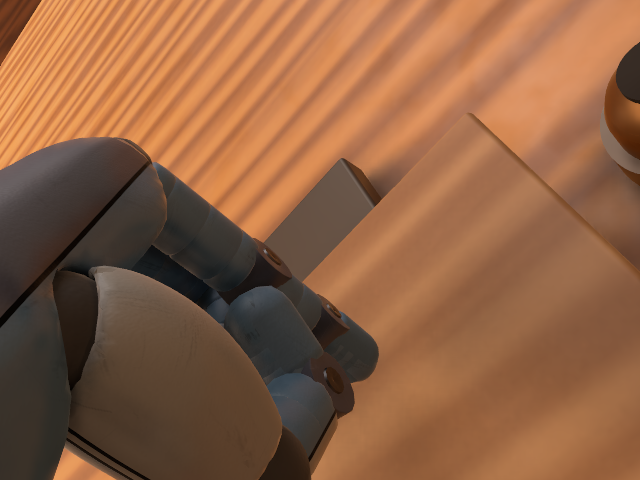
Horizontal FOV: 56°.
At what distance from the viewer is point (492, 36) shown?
0.253 meters

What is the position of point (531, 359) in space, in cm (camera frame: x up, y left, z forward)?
(-2.8, -5.0, 14.3)

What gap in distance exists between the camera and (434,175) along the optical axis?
18.4 cm

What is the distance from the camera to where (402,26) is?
0.295 meters

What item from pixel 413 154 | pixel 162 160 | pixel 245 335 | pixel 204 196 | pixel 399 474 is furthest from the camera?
pixel 162 160

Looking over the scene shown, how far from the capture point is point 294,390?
111 mm

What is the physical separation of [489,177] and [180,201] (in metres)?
0.090

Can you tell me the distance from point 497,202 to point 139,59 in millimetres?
439

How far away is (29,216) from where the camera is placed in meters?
0.081

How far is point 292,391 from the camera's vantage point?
11.1 centimetres

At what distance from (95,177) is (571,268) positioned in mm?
108

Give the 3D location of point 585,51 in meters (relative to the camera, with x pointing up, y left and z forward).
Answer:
(0.068, -0.096, 0.219)

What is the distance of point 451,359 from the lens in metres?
0.158

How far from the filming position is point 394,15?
30.3 cm

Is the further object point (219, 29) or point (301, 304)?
point (219, 29)

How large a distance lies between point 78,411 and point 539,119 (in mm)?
195

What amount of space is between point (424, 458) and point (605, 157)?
0.381 feet

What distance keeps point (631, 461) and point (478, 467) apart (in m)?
0.034

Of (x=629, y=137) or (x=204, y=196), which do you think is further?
(x=204, y=196)

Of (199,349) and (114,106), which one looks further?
(114,106)

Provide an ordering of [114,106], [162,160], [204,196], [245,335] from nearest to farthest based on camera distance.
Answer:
[245,335] → [204,196] → [162,160] → [114,106]

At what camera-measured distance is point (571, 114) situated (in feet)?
0.701

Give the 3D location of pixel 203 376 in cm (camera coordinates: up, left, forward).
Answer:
(-1.8, 1.6, 8.1)
